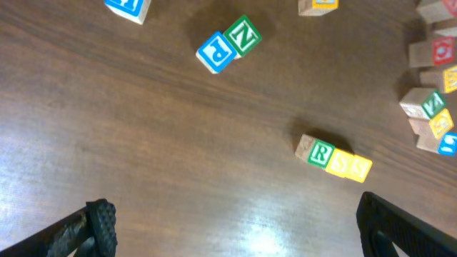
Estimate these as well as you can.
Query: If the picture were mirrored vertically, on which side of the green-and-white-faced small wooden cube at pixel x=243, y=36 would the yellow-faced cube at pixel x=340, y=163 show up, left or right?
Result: right
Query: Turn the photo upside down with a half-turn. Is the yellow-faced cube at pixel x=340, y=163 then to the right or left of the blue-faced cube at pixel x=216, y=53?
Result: left
